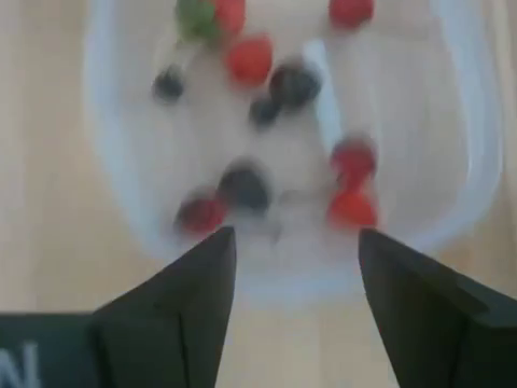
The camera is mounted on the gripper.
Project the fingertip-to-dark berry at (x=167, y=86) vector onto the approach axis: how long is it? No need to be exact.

4 inches.

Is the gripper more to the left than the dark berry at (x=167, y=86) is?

No.

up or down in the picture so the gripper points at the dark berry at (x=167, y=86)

Up.

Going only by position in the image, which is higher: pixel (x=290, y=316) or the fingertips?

The fingertips.

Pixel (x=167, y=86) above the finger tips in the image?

Yes.

